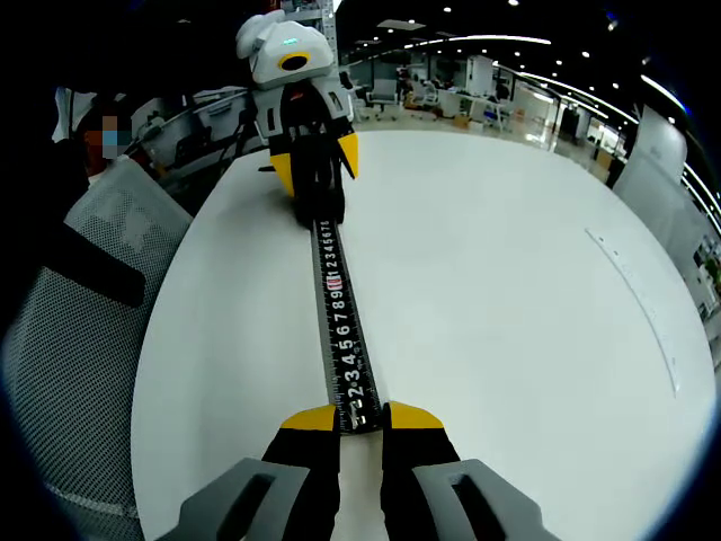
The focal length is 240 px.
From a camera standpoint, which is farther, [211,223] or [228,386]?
[211,223]

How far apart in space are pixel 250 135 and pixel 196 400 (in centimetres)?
99.9

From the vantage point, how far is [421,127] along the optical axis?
289.1cm

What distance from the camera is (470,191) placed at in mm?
287

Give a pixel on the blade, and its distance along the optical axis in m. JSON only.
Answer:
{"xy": [337, 306], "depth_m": 0.161}

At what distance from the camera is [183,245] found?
243 mm

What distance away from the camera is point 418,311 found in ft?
0.554

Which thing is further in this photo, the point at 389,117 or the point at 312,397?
the point at 389,117

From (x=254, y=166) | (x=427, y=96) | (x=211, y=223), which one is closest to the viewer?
(x=211, y=223)

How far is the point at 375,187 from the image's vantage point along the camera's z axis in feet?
0.946

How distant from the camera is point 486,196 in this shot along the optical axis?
0.918 feet

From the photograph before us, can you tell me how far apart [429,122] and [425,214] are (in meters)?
4.056

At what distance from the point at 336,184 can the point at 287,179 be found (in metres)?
0.054

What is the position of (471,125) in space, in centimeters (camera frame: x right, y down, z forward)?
(178.7, -267.1, 300.2)

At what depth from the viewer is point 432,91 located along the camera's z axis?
308.7 centimetres

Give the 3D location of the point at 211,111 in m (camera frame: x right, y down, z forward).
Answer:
(-0.734, -0.845, 0.733)

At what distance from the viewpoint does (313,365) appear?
0.477ft

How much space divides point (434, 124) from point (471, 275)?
4.017 m
